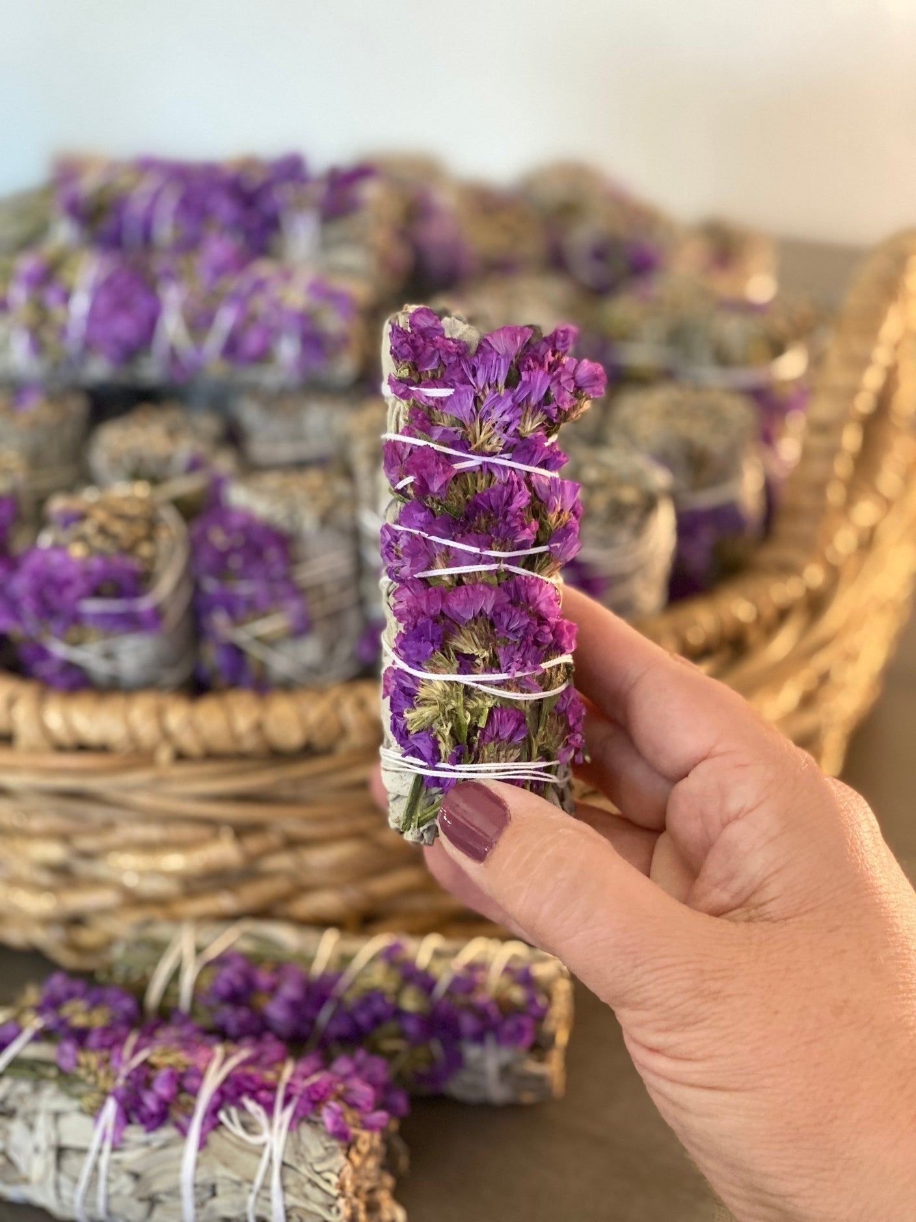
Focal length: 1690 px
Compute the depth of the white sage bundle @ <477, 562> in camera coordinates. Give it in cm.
The depth of the white sage bundle @ <477, 562> is 33.1 cm.
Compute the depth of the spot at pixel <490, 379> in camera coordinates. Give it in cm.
The depth of the spot at pixel <490, 379> is 32.4 cm.
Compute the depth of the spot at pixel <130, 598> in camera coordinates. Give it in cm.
The depth of the spot at pixel <130, 598> is 46.3 cm.
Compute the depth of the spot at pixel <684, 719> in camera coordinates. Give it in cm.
The depth of the spot at pixel <684, 719> is 36.8 cm.
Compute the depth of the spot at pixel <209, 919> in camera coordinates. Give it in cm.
The depth of the spot at pixel <209, 919> is 48.4 cm.
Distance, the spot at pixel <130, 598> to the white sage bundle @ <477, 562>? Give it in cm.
Taking depth into account, the spot at pixel <130, 598> and the white sage bundle @ <477, 562> are 16.2 cm apart.
